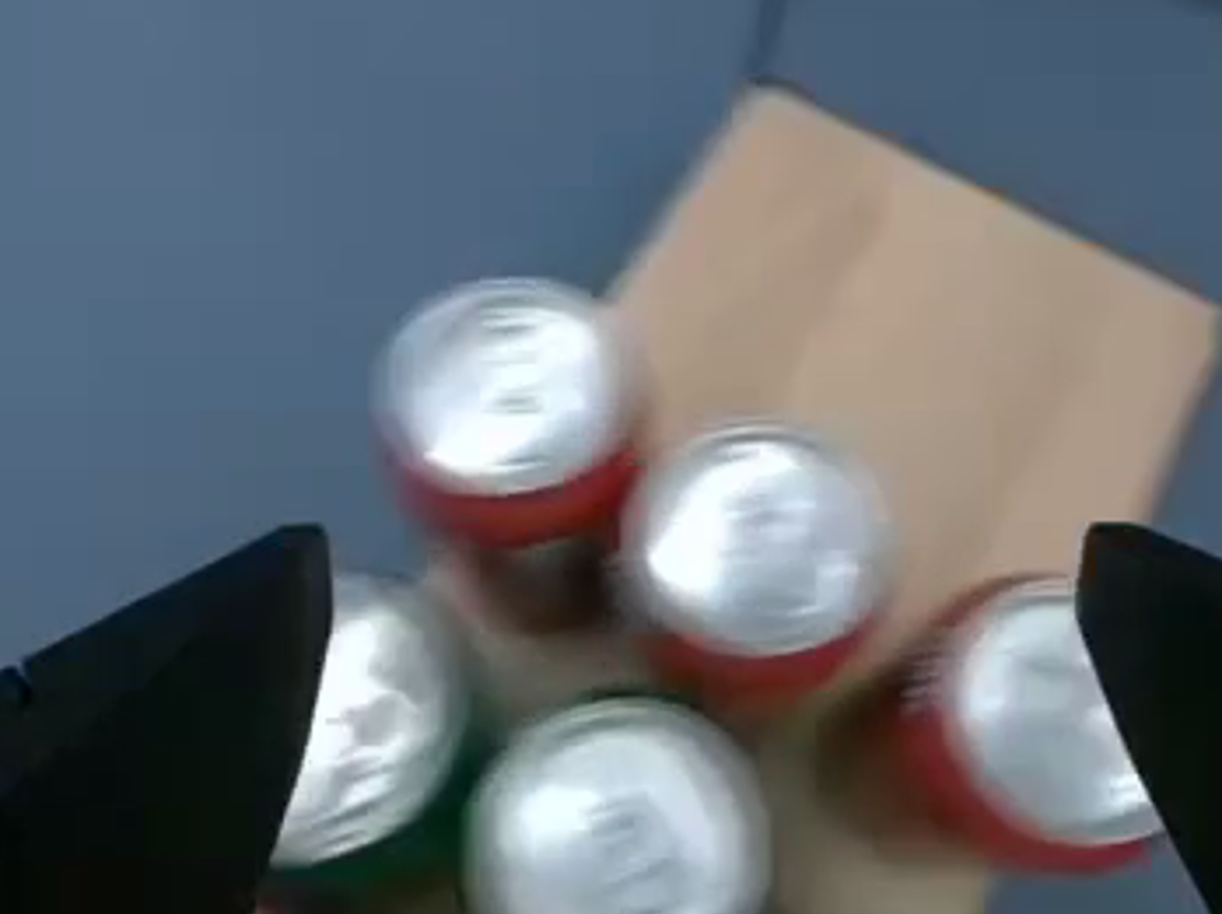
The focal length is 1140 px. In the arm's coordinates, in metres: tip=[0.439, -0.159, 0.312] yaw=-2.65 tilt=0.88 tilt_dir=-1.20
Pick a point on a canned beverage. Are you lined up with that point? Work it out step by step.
Canned beverage: pixel (618, 824)
Spot straight below the gripper: (557, 817)
Offset right in the picture ≈ 0.012 m
Offset up in the picture ≈ -0.001 m
Picture right, in the arm's axes = (cos(yaw), sin(yaw)) = (cos(-2.65), sin(-2.65)) = (-0.882, -0.472)
Picture up, in the arm's axes = (-sin(yaw), cos(yaw)) = (0.472, -0.882)
Move = offset right × picture right + offset up × picture up = 0.012 × (-0.882, -0.472) + (-0.001) × (0.472, -0.882) = (-0.011, -0.005) m
Goal = tip + move = (0.439, -0.159) + (-0.011, -0.005) = (0.428, -0.164) m
Length of the move = √((-0.011)² + (-0.005)²) = 0.012 m
Lined up (within 0.02 m)? 0.012 < 0.02, so yes
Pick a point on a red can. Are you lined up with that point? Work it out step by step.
Red can: pixel (758, 537)
Spot straight below the gripper: (557, 817)
Offset right in the picture ≈ 0.043 m
Offset up in the picture ≈ 0.060 m
Picture right, in the arm's axes = (cos(yaw), sin(yaw)) = (cos(-2.65), sin(-2.65)) = (-0.882, -0.472)
Picture up, in the arm's axes = (-sin(yaw), cos(yaw)) = (0.472, -0.882)
Move = offset right × picture right + offset up × picture up = 0.043 × (-0.882, -0.472) + 0.060 × (0.472, -0.882) = (-0.010, -0.073) m
Goal = tip + move = (0.439, -0.159) + (-0.010, -0.073) = (0.429, -0.232) m
Length of the move = √((-0.010)² + (-0.073)²) = 0.074 m
Lined up (within 0.02 m)? 0.074 ≥ 0.02, so no
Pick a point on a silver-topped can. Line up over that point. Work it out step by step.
Silver-topped can: pixel (393, 740)
Spot straight below the gripper: (557, 817)
Offset right in the picture ≈ -0.035 m
Offset up in the picture ≈ 0.014 m
Picture right, in the arm's axes = (cos(yaw), sin(yaw)) = (cos(-2.65), sin(-2.65)) = (-0.882, -0.472)
Picture up, in the arm's axes = (-sin(yaw), cos(yaw)) = (0.472, -0.882)
Move = offset right × picture right + offset up × picture up = -0.035 × (-0.882, -0.472) + 0.014 × (0.472, -0.882) = (0.037, 0.004) m
Goal = tip + move = (0.439, -0.159) + (0.037, 0.004) = (0.476, -0.155) m
Length of the move = √(0.037² + 0.004²) = 0.037 m
Already lined up (within 0.02 m)? 0.037 ≥ 0.02, so no
